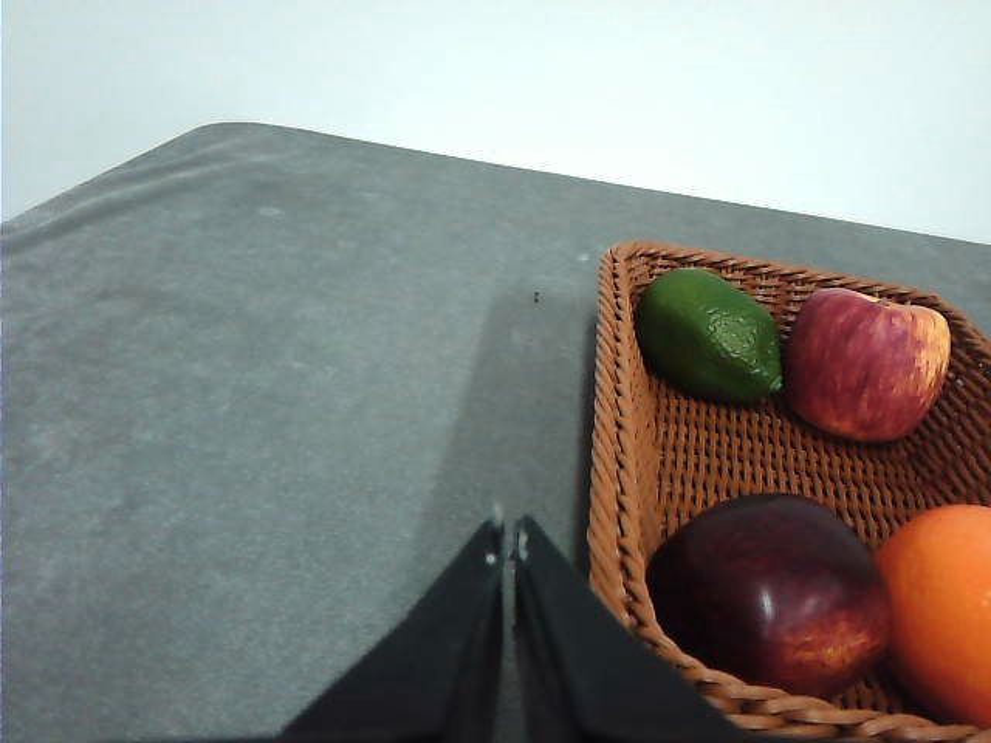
Comparing the red-yellow apple at (864, 362) with the orange fruit at (945, 610), the nearer to the camera is the orange fruit.
From the image, the width of the green lime-like fruit at (709, 335) is estimated at 2 inches.
Looking at the green lime-like fruit at (709, 335) and the dark red apple at (768, 588), the one further back is the green lime-like fruit.
